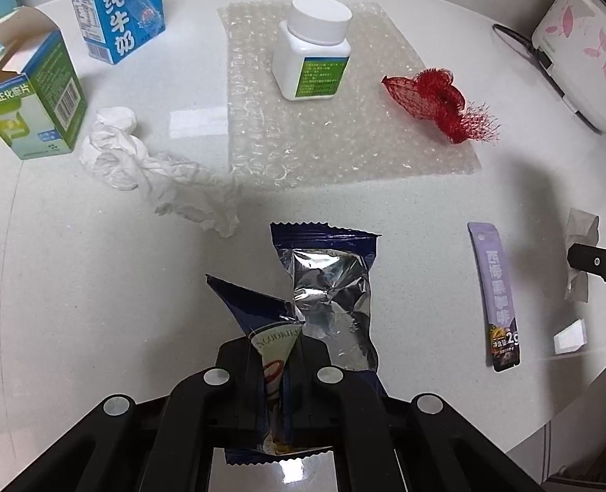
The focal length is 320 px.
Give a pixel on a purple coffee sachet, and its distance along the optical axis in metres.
498,296, 0.187m
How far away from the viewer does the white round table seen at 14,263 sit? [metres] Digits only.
0.136
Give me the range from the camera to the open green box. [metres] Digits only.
0.110
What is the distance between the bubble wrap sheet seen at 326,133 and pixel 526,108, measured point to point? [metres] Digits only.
0.289
